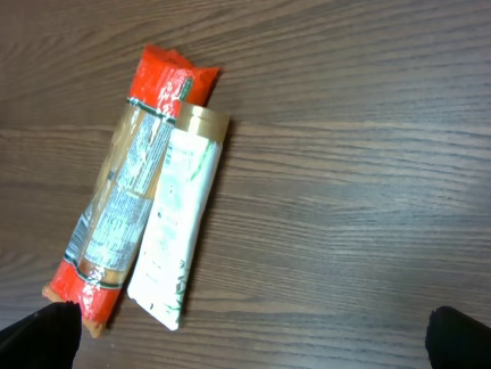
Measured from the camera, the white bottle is 36.2 cm away.
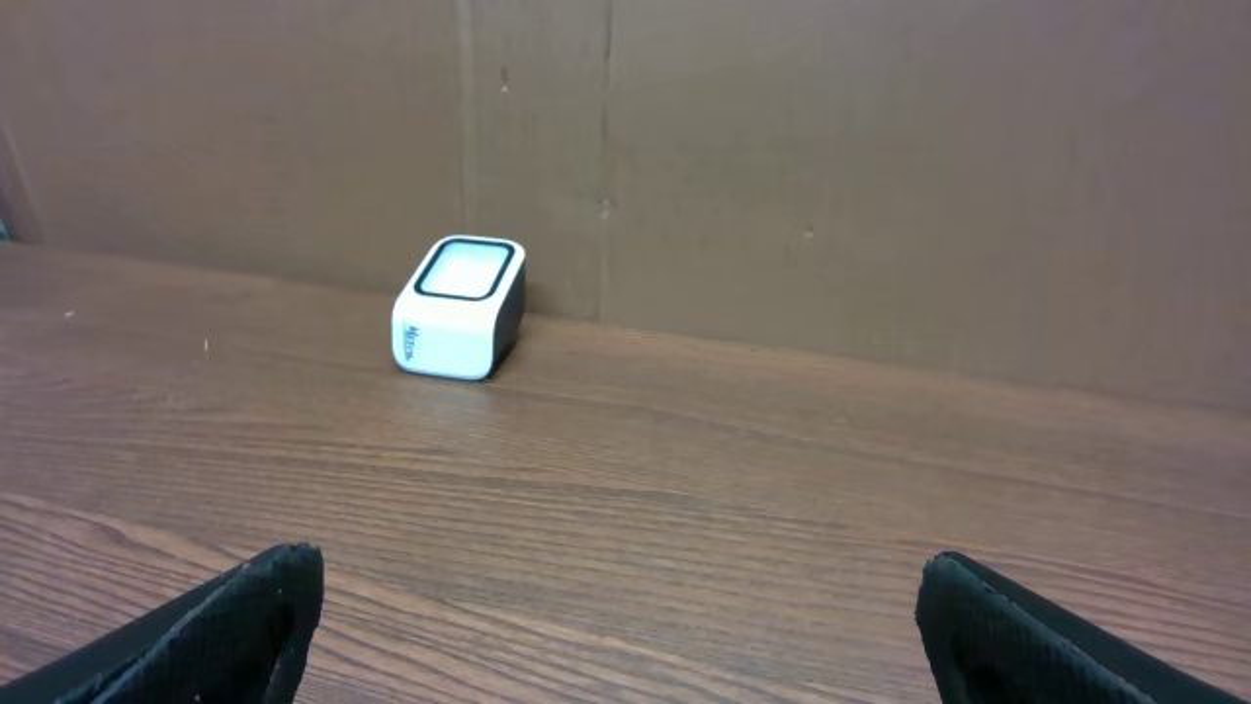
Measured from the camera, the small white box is 51.8 cm away.
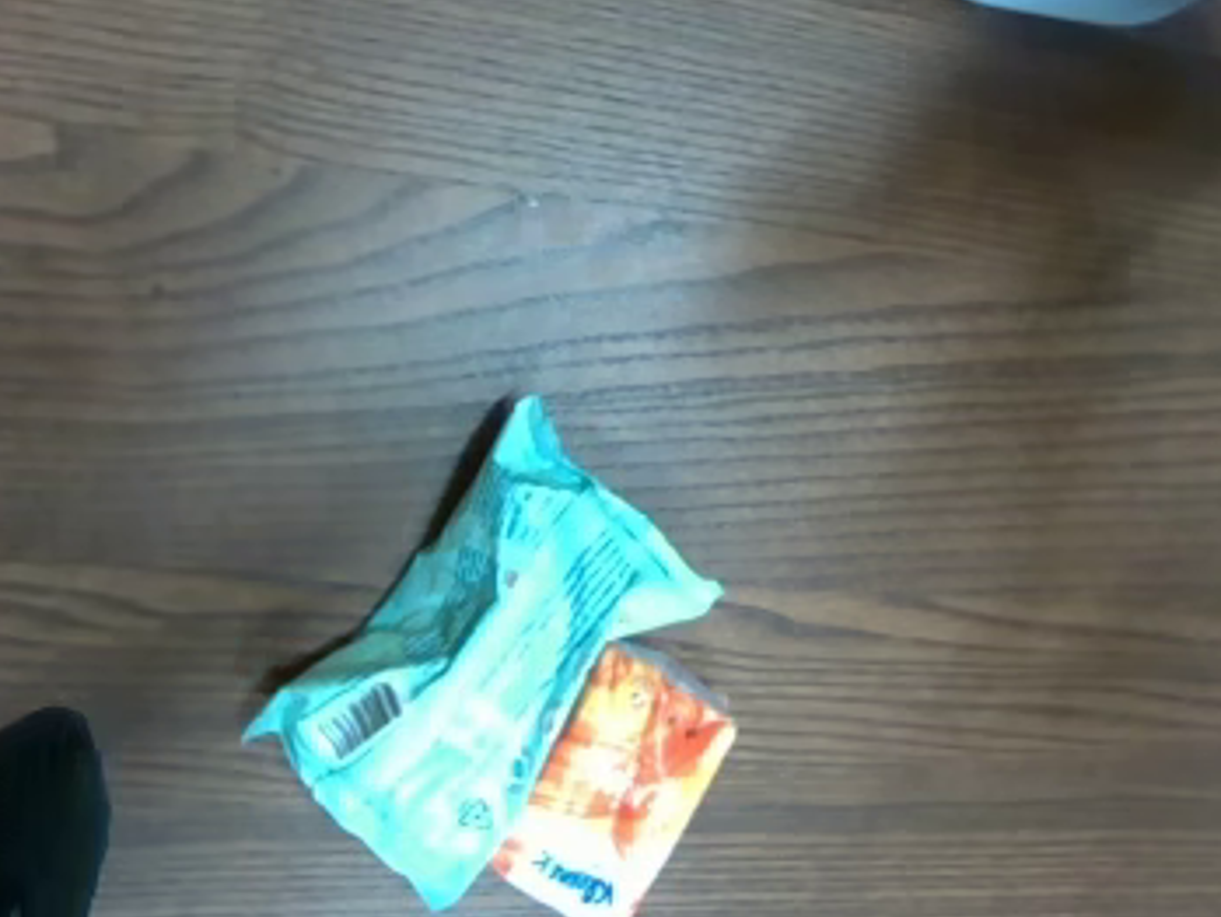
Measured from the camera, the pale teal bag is 32.0 cm away.
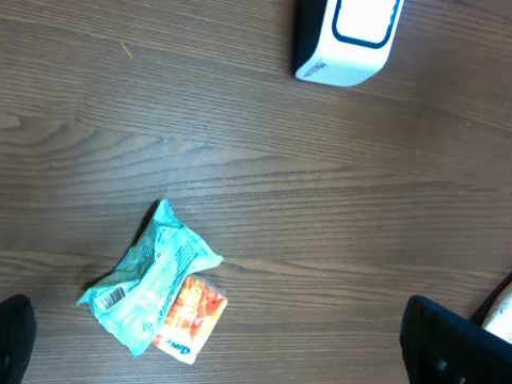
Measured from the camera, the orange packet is 34.2 cm away.
